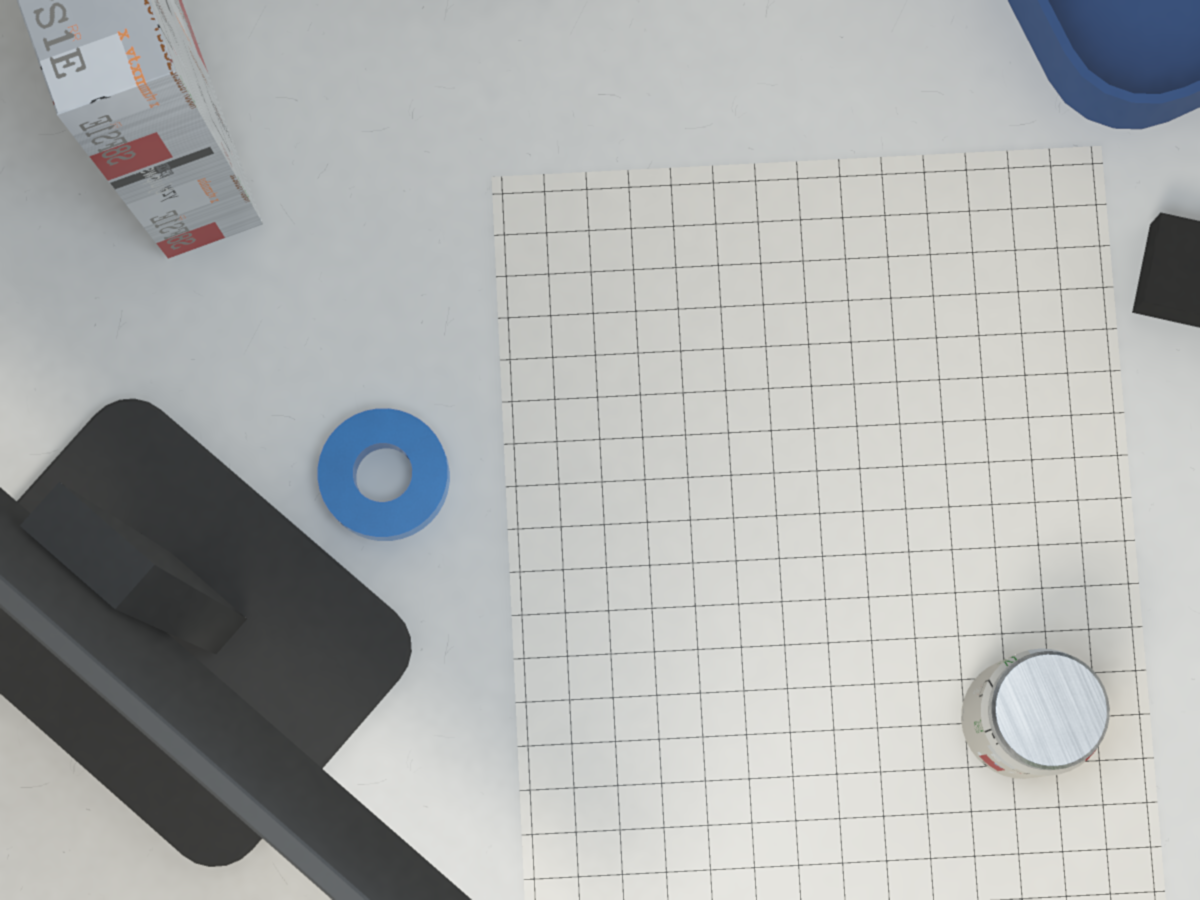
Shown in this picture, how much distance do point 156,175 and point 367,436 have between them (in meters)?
0.19

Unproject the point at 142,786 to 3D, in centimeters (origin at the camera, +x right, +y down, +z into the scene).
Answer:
(-24.2, 17.8, 129.6)

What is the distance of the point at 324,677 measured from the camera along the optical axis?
130.4 centimetres

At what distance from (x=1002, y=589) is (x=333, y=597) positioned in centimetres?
36.0

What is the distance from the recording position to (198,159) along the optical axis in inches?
47.48

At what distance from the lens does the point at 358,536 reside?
132.6 centimetres

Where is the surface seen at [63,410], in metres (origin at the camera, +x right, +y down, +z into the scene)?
(-0.293, -0.022, 1.337)

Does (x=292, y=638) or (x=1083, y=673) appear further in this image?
(x=292, y=638)

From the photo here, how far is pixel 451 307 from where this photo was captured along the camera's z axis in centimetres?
134.5

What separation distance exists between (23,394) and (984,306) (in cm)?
52.8

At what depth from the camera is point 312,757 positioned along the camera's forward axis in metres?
1.30

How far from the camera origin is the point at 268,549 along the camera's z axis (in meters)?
1.31

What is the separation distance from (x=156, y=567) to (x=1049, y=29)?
1.910 ft

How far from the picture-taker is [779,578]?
1.32 metres

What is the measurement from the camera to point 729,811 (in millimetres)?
1301

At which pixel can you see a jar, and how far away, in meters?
[1035, 714], 1.213 meters
